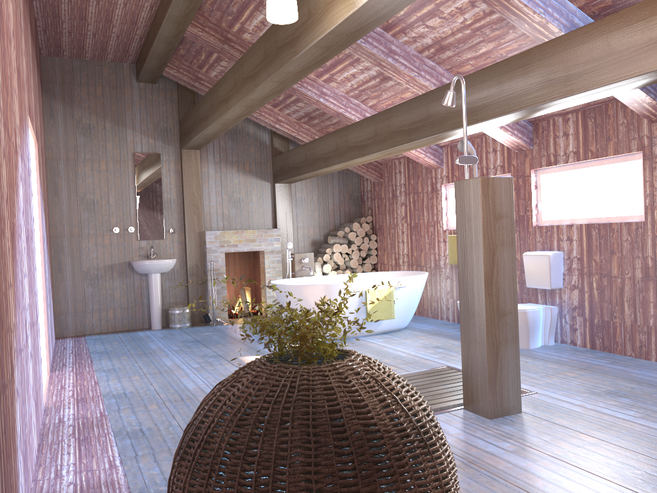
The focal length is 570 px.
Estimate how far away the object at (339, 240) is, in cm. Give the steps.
Opposite edges: (327, 239), (348, 240)
Physical span ≈ 31.2 cm
Span in the image = √((348 − 327)² + (240 − 239)²) = 21 px
Distance from the camera = focal length × physical span / span in the image = 570 × 31.2 / 21 = 846.9 cm
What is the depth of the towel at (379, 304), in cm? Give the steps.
Opposite edges: (379, 287), (379, 320)
Physical span ≈ 36.3 cm
Span in the image = 320 − 287 = 33 px
Distance from the camera = focal length × physical span / span in the image = 570 × 36.3 / 33 = 627.0 cm
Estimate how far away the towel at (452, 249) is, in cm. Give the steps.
Opposite edges: (451, 234), (453, 264)
Physical span ≈ 36.1 cm
Span in the image = √((453 − 451)² + (264 − 234)²) = 30 px
Distance from the camera = focal length × physical span / span in the image = 570 × 36.1 / 30 = 685.9 cm
